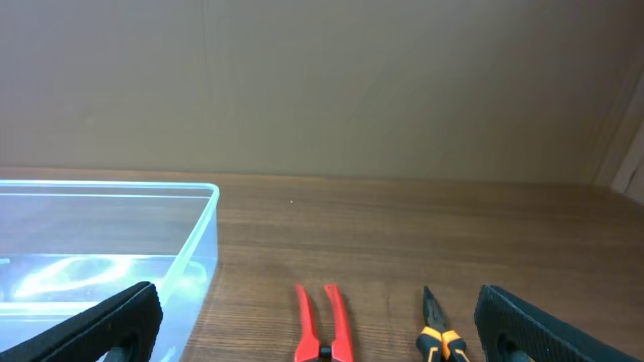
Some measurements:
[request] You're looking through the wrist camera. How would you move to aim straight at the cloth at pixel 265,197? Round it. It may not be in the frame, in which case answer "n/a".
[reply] n/a
[request] Find the red pliers. Give the pixel, then the depth in inches. It may not be in the frame, in which case answer "n/a".
[reply] 342,327, 12 inches
[request] orange-and-black pliers visible? Yes or no?
[reply] yes
